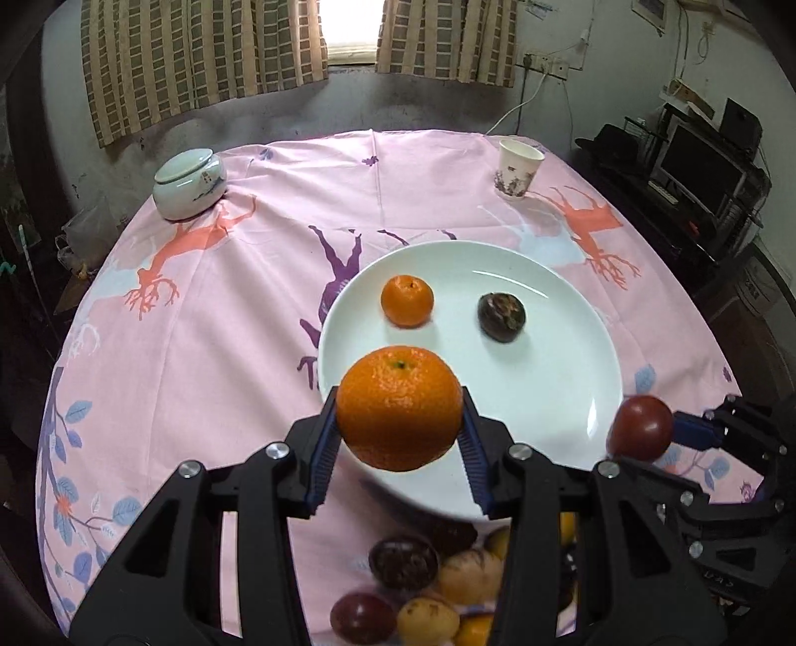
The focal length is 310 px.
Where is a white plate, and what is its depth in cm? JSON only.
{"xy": [551, 384], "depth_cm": 23.7}
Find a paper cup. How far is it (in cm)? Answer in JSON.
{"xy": [521, 160], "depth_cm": 36.7}
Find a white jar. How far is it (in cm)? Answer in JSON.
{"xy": [192, 180], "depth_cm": 35.0}
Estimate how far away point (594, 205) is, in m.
0.422
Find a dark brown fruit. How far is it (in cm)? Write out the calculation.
Location: (501, 312)
Opposite edges: (501, 293), (501, 342)
Span in pixels = 342 - 293 = 49 px
True span ≈ 4.3 cm
Depth = focal length * true span / span in pixels = 310 * 4.3 / 49 = 27.2 cm
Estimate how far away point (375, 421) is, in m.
0.088
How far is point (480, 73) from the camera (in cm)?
71.6
